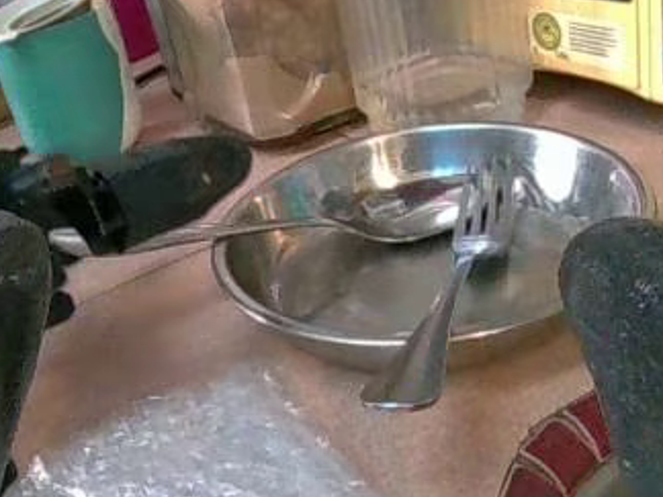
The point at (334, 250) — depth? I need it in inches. Roughly 14.0 in.
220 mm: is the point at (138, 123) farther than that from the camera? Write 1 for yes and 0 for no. 1
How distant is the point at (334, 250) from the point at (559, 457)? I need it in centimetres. I get 13.9 cm.
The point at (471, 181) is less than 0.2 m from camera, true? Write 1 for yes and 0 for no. 0
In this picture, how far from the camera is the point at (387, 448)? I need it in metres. Roughly 0.259 m.
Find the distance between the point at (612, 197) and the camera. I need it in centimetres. About 31.1 cm from the camera.
